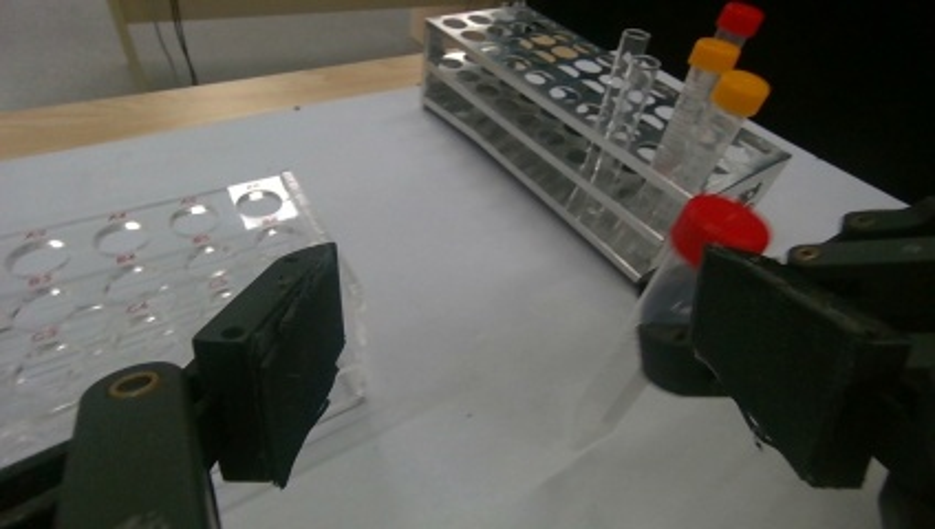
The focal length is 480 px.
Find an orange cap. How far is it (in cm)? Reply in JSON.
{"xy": [742, 89], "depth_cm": 20.3}
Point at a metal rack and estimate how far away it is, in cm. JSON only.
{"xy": [517, 76], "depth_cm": 30.5}
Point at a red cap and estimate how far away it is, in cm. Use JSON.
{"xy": [715, 221], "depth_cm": 10.0}
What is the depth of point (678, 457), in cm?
21.6
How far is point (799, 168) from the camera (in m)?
0.426
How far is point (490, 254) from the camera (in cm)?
29.3
